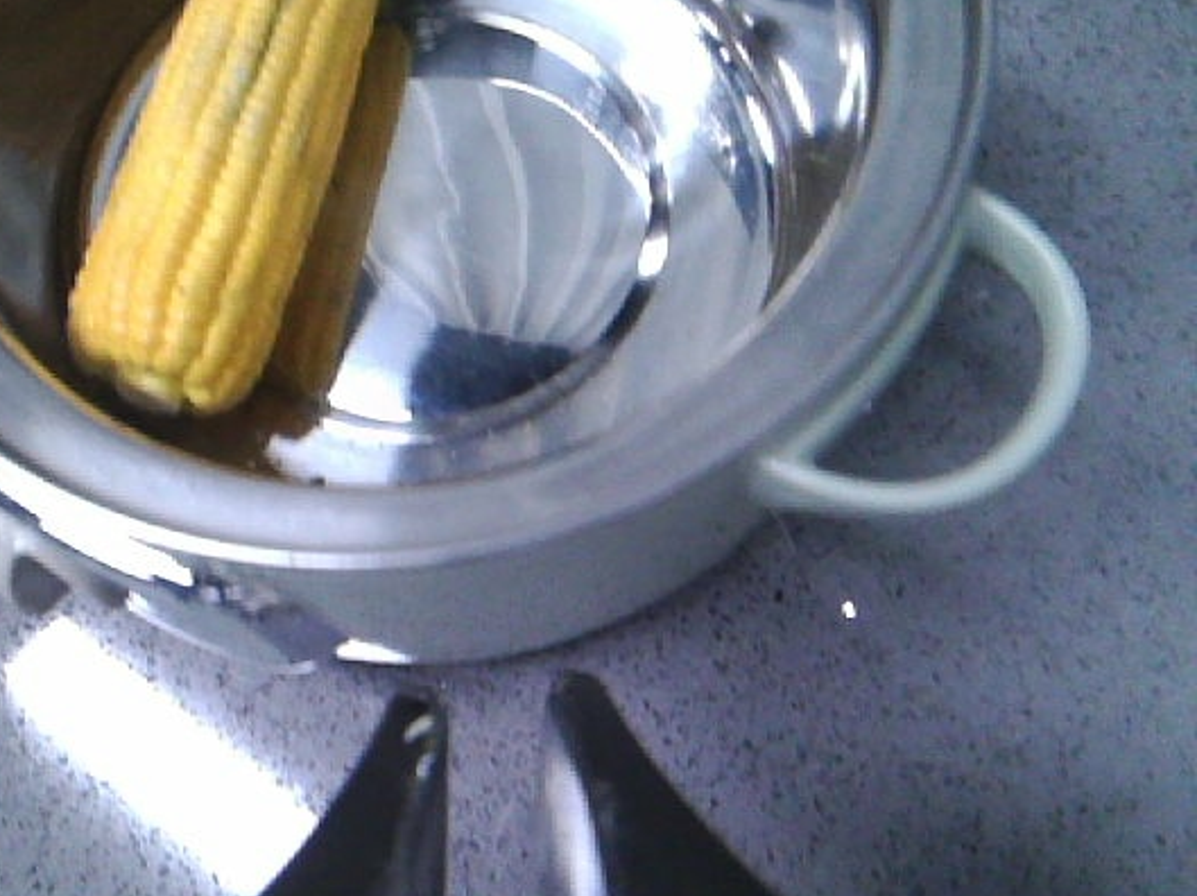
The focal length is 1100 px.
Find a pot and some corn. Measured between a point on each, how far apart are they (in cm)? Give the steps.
Pot: at (682, 209), depth: about 30.3 cm
Corn: at (193, 254), depth: about 25.5 cm
Offset in the image plane: about 12.3 cm
Depth offset = 30.3 - 25.5 = 4.8 cm
Distance = sqrt(offset in the image plane^2 + depth offset^2) = sqrt(12.3^2 + 4.8^2) = 13.2 cm
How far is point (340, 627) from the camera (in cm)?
23.6
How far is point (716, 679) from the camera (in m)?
0.310
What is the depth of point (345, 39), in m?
0.282
